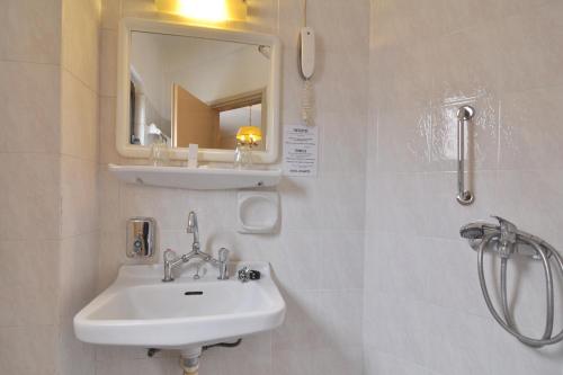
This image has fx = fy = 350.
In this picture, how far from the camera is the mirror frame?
Depth: 1.208 meters.

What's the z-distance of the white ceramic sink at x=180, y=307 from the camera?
It's about 1.138 meters away.

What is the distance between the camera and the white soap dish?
Looks like 1.260 meters.

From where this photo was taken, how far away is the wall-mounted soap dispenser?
It's 1.165 meters away.

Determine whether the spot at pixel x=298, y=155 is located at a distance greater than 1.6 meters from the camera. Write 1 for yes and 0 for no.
0

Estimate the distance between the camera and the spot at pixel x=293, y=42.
1.277 meters.

